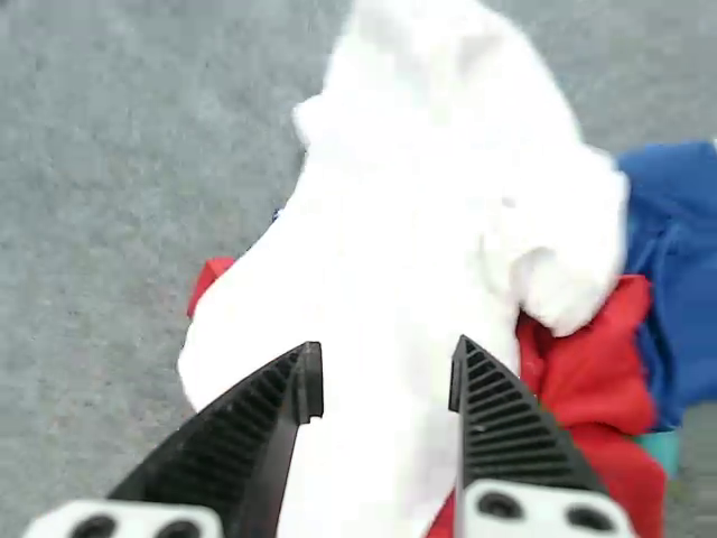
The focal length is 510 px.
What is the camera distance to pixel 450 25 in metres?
0.24

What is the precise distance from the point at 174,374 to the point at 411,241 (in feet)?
0.43

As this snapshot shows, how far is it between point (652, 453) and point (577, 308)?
0.247ft

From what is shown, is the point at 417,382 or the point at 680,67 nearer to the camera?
the point at 417,382

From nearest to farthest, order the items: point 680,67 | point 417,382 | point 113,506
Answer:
1. point 113,506
2. point 417,382
3. point 680,67

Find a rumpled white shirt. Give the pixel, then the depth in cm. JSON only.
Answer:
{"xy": [426, 223], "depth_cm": 22.8}

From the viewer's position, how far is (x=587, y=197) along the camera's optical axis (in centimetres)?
21.4

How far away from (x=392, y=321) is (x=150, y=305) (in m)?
0.12

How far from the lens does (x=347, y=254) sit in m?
0.23

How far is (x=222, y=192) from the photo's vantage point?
252 millimetres

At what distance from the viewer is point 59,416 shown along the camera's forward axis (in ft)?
0.83

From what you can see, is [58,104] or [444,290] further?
[58,104]

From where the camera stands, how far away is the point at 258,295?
0.768 ft

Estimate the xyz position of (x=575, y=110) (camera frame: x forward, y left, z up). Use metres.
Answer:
(0.248, -0.111, 0.075)

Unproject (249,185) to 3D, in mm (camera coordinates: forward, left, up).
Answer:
(251, 48, 39)

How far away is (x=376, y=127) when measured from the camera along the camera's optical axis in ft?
0.80

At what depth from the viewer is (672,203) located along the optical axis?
235 millimetres

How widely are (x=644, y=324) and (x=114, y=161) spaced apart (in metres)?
0.26
